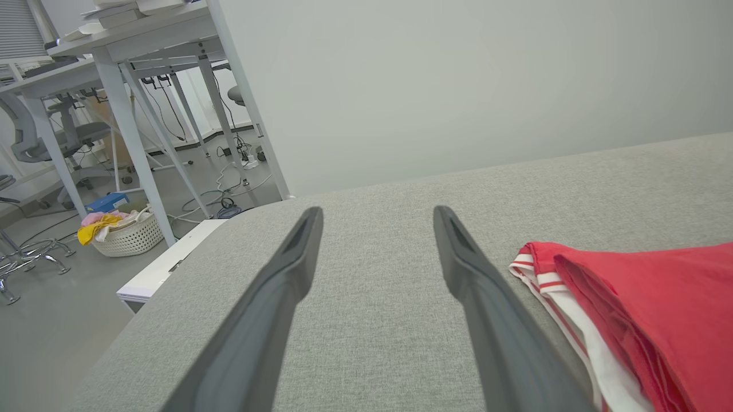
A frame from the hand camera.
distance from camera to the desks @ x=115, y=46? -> roughly 79.7cm
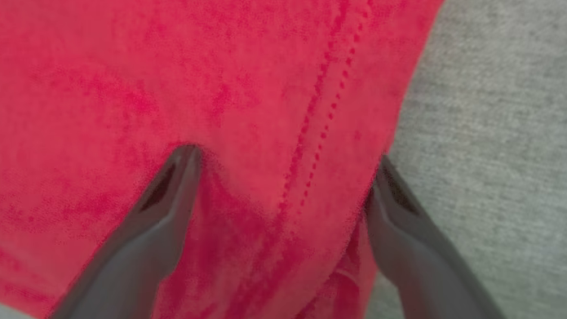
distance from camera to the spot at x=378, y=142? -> roughly 9.2cm
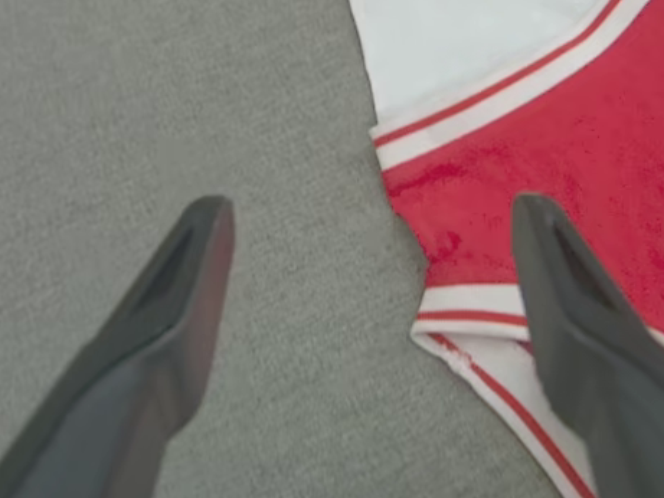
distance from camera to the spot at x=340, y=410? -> roughly 24.5cm
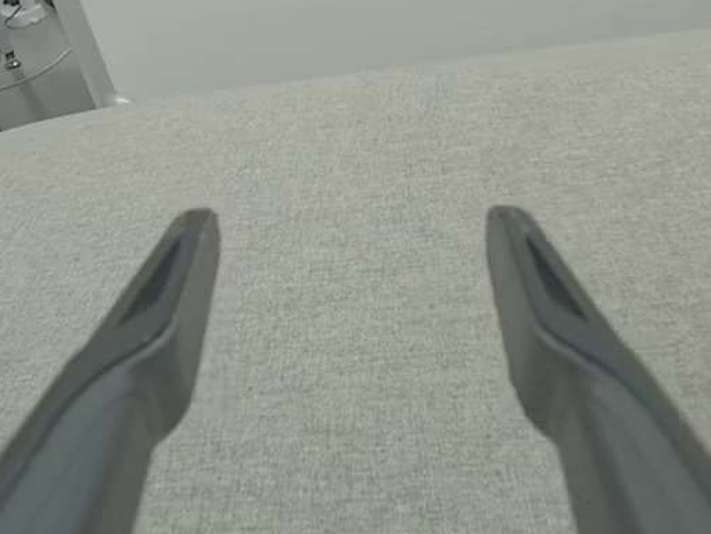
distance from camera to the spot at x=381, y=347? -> roughly 24.1cm
